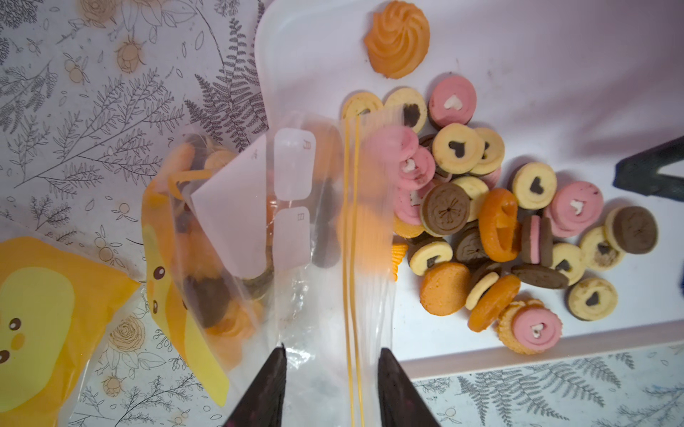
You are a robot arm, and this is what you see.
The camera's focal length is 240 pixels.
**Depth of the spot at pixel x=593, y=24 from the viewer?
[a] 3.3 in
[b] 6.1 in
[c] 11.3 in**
b

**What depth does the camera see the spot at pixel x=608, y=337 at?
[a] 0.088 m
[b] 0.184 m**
b

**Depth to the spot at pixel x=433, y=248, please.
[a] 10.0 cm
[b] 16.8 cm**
b

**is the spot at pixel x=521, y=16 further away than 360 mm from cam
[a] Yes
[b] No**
b

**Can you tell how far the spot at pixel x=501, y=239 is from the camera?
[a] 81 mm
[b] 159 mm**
b

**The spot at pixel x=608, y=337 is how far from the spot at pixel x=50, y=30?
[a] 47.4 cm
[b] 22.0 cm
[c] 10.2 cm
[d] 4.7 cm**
a

